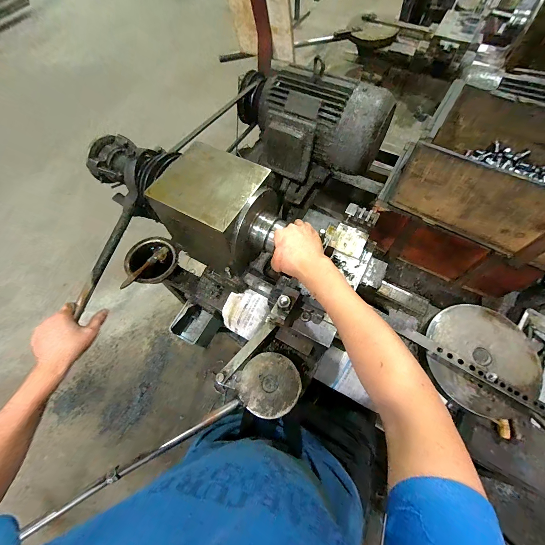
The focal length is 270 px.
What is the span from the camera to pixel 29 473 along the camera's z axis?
1126 mm

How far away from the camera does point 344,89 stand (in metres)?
0.592

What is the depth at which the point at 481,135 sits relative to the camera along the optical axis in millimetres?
585

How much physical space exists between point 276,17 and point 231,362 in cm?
87.6

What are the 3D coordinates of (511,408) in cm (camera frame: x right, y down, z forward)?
(39.4, 22.3, 44.1)

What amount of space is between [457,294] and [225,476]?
25.74 inches

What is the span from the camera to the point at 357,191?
4.502 ft

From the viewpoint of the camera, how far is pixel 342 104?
1.946 ft

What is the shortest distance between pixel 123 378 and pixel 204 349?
0.417 m

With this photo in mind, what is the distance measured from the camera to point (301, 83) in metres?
0.612

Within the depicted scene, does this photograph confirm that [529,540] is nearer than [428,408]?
No

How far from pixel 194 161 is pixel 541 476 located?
63.42 inches

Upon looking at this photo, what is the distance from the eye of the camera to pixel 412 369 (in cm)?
28.5

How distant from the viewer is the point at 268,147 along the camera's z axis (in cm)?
66.1

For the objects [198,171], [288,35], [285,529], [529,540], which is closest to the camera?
[285,529]

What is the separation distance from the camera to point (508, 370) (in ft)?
1.505

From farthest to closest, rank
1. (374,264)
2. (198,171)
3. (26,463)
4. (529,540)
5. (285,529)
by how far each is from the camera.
(26,463) > (529,540) > (374,264) > (198,171) > (285,529)

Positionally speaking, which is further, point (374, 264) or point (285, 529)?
point (374, 264)

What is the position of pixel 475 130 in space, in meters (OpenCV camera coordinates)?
(0.443, -0.310, 0.585)

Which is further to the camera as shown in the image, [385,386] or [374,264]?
[374,264]

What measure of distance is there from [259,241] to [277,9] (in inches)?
25.78

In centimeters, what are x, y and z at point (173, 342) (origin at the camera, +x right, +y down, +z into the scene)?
(-51.1, 36.1, 137.6)

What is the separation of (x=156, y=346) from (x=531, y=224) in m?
1.459
